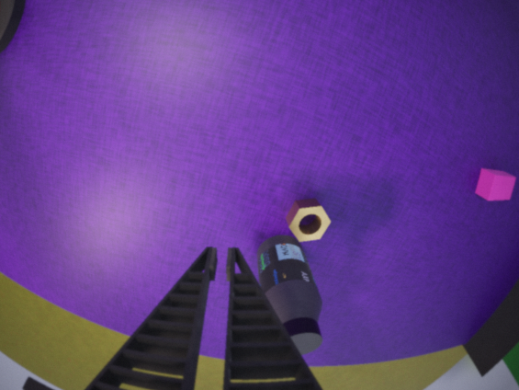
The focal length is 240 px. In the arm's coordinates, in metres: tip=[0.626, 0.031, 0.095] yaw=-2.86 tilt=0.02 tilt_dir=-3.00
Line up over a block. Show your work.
Block: pixel (495, 185)
Spot straight below the gripper: (228, 191)
Gap right in the image ~ 0.320 m
Gap up in the image ~ 0.022 m
Image right, in the arm's axes = (cos(yaw), sin(yaw)) = (cos(-2.86), sin(-2.86)) = (-0.961, -0.278)
Image up, in the arm's axes = (-sin(yaw), cos(yaw)) = (0.278, -0.961)
Move = gap right * image right + gap up * image up = 0.320 * (-0.961, -0.278) + 0.022 * (0.278, -0.961) = (-0.301, -0.110) m
New position = tip + move = (0.626, 0.031) + (-0.301, -0.110) = (0.325, -0.079) m
Length of the move = sqrt((-0.301)**2 + (-0.110)**2) = 0.320 m
Lined up already (within 0.02 m)? 0.320 >= 0.02, so no
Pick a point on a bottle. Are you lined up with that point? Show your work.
Bottle: pixel (291, 290)
Spot straight below the gripper: (228, 191)
Gap right in the image ~ 0.044 m
Gap up in the image ~ -0.044 m
Image right, in the arm's axes = (cos(yaw), sin(yaw)) = (cos(-2.86), sin(-2.86)) = (-0.961, -0.278)
Image up, in the arm's axes = (-sin(yaw), cos(yaw)) = (0.278, -0.961)
Move = gap right * image right + gap up * image up = 0.044 * (-0.961, -0.278) + (-0.044) * (0.278, -0.961) = (-0.055, 0.030) m
New position = tip + move = (0.626, 0.031) + (-0.055, 0.030) = (0.571, 0.061) m
Length of the move = sqrt((-0.055)**2 + 0.030**2) = 0.063 m
Lined up (within 0.02 m)? 0.063 >= 0.02, so no
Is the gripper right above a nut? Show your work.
Nut: pixel (311, 227)
Spot straight below the gripper: (228, 191)
Gap right in the image ~ 0.074 m
Gap up in the image ~ -0.032 m
Image right, in the arm's axes = (cos(yaw), sin(yaw)) = (cos(-2.86), sin(-2.86)) = (-0.961, -0.278)
Image up, in the arm's axes = (-sin(yaw), cos(yaw)) = (0.278, -0.961)
Move = gap right * image right + gap up * image up = 0.074 * (-0.961, -0.278) + (-0.032) * (0.278, -0.961) = (-0.080, 0.010) m
New position = tip + move = (0.626, 0.031) + (-0.080, 0.010) = (0.546, 0.041) m
Length of the move = sqrt((-0.080)**2 + 0.010**2) = 0.081 m
Lined up (within 0.02 m)? 0.081 >= 0.02, so no
